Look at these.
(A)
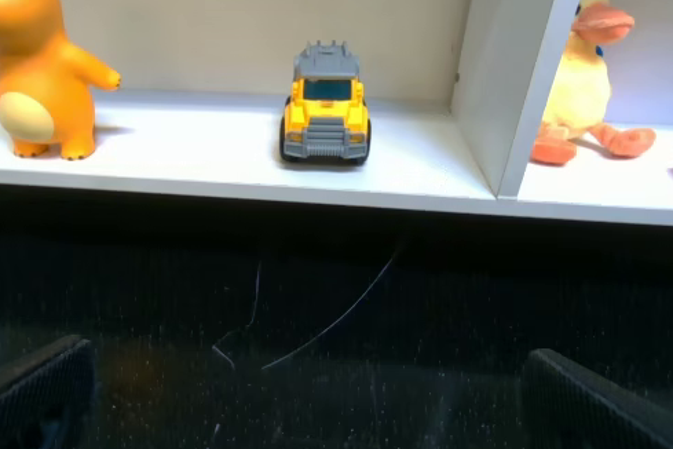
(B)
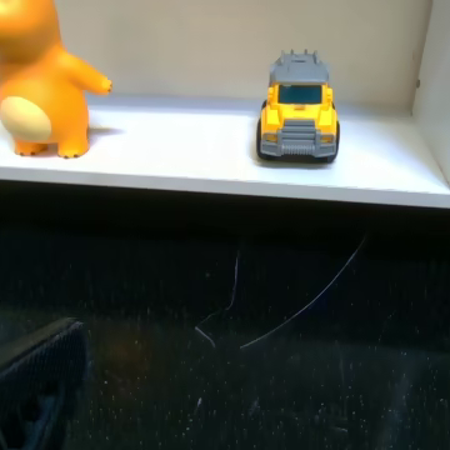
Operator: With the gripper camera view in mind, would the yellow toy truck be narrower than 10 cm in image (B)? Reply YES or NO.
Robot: YES.
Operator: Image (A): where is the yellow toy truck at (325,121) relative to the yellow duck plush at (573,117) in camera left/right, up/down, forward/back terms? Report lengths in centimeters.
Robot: Left 18.7 cm; down 1.3 cm; back 3.8 cm.
